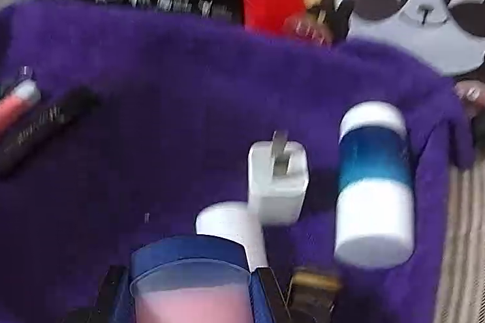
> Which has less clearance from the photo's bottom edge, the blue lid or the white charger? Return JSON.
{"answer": "the blue lid"}
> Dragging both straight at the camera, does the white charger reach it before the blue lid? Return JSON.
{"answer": "no"}
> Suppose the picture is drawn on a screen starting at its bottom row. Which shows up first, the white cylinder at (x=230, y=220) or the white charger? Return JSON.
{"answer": "the white cylinder"}
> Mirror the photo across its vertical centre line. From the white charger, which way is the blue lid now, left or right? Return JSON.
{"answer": "right"}
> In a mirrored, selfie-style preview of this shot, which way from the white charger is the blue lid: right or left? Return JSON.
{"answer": "right"}
